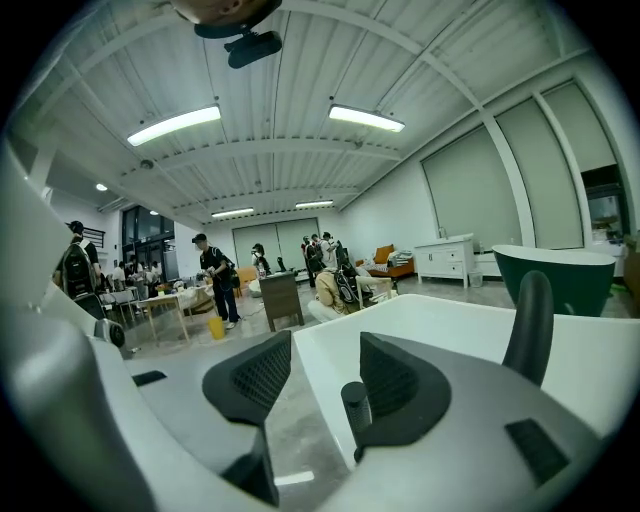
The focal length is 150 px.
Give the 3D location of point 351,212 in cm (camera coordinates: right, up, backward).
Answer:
(109.1, 168.0, -546.3)

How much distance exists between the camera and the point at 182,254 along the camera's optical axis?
12.149ft

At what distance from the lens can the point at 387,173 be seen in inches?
140.25

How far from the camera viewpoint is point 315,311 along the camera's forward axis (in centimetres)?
159.9

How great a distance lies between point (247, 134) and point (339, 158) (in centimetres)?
195.8

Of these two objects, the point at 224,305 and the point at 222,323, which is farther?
the point at 224,305

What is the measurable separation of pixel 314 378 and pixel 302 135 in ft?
9.740

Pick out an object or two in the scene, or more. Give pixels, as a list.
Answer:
- black ribbed cylinder (357, 402)

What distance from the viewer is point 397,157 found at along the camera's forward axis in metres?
2.776

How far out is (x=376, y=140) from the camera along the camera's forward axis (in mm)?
2435

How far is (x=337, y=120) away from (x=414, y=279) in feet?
11.259

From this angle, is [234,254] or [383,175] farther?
[234,254]

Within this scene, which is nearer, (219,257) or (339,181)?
(219,257)

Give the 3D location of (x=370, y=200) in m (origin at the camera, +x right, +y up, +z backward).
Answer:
(1.505, 1.780, -4.438)

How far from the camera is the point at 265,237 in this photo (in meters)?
5.061

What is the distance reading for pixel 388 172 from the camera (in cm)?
352.6

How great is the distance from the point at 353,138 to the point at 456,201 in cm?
227.7

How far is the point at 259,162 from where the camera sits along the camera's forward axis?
101.24 inches
